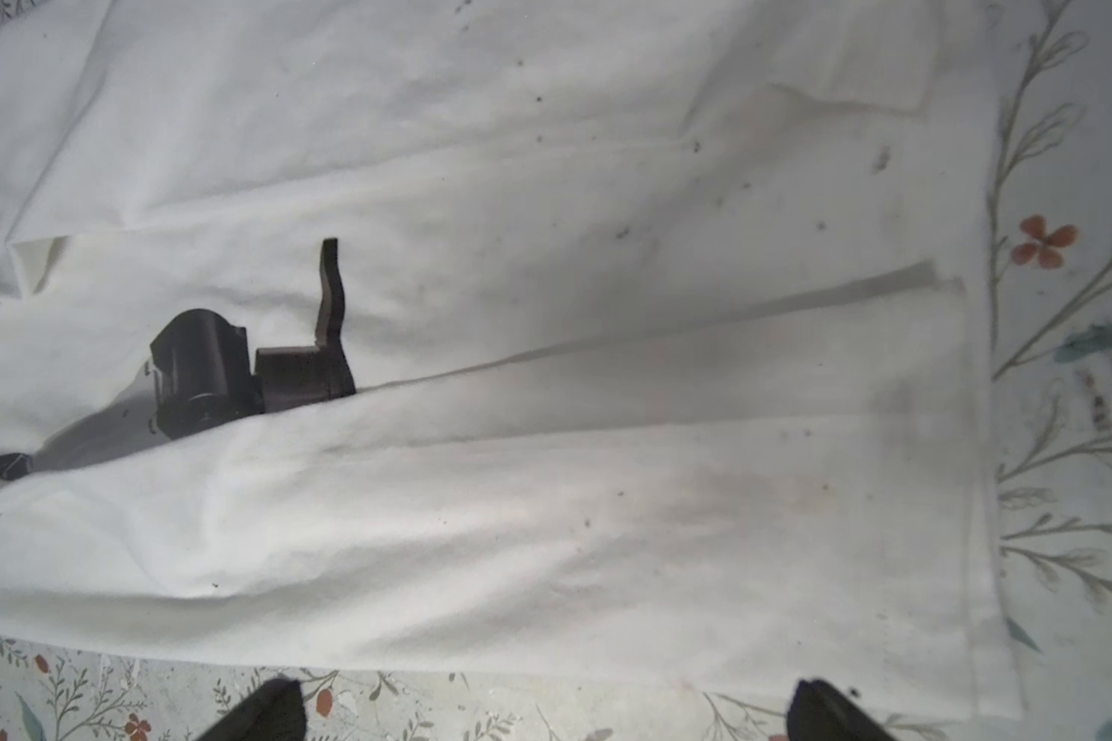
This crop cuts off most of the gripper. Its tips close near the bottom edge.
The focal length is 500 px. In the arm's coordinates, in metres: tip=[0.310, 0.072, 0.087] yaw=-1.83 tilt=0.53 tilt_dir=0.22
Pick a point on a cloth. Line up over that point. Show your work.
Cloth: pixel (585, 169)
Spot straight below the gripper: (603, 583)
Gap right in the picture: about -0.004 m
Gap up in the picture: about 0.127 m
Picture right, in the arm's axes = (cos(yaw), sin(yaw)) = (cos(-1.83), sin(-1.83)) = (-0.256, -0.967)
Picture up, in the arm's axes = (-sin(yaw), cos(yaw)) = (0.967, -0.256)
Move = gap right * picture right + gap up * picture up = -0.004 * (-0.256, -0.967) + 0.127 * (0.967, -0.256) = (0.124, -0.029) m
Goal = tip + move = (0.310, 0.072) + (0.124, -0.029) = (0.434, 0.043) m
Distance to move = sqrt(0.124^2 + (-0.029)^2) = 0.127 m
Already lined up (within 0.02 m)? 0.127 >= 0.02, so no
